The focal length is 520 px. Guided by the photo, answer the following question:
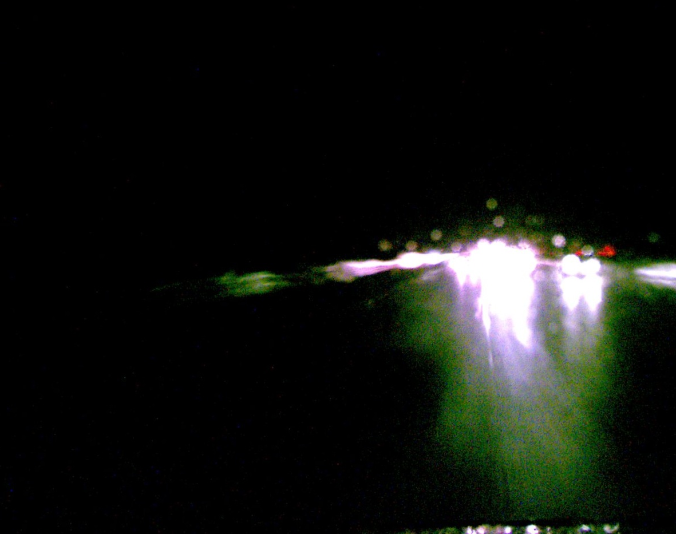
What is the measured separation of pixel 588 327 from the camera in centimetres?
1024

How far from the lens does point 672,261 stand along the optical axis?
73.9ft

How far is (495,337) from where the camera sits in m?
9.67

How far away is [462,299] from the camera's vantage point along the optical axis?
17940 millimetres

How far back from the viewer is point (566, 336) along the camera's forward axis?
934 centimetres

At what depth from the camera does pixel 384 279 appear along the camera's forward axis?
107 feet

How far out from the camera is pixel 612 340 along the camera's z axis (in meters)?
8.60

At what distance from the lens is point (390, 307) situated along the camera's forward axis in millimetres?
16595

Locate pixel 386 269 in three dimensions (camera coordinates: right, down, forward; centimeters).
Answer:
(343, 22, 3818)

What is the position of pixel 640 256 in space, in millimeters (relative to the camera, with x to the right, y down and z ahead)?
(17643, -589, 27784)

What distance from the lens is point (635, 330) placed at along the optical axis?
9479 mm
